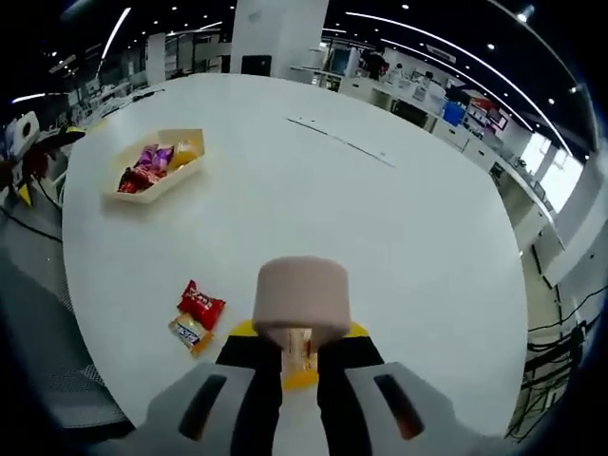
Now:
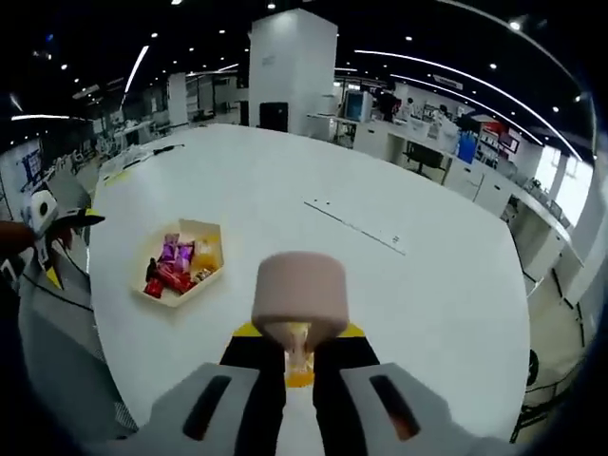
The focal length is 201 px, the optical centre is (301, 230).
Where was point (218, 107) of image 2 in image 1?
[198, 65]
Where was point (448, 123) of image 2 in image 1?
[436, 87]
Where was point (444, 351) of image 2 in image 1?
[447, 257]
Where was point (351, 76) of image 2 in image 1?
[339, 38]
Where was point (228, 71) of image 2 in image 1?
[210, 29]
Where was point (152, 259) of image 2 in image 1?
[128, 168]
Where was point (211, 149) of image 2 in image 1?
[193, 90]
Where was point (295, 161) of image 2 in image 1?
[279, 95]
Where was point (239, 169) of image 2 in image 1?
[222, 99]
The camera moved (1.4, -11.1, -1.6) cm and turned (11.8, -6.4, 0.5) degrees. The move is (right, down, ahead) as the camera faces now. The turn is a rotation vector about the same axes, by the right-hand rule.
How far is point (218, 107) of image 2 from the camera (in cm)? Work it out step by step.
In image 1: (198, 65)
Lens distortion: too large to triangulate
Estimated depth ≈ 533.6 cm
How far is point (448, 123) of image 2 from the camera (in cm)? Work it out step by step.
In image 1: (436, 87)
Lens distortion: too large to triangulate
Estimated depth ≈ 152.8 cm
